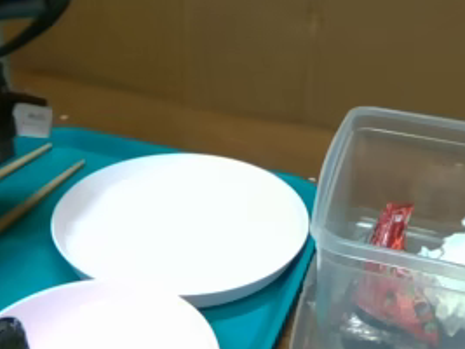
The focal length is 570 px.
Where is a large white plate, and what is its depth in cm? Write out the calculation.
Pixel: (185, 222)
Endpoints: (66, 193), (297, 254)
Size in pixels = √((297 - 66)² + (254 - 193)²) = 239 px
Real size ≈ 18.2 cm
Distance = focal length × real size / size in pixels = 570 × 18.2 / 239 = 43.4 cm
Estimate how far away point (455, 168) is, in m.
0.426
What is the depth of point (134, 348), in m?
0.298
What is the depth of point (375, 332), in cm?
28.8
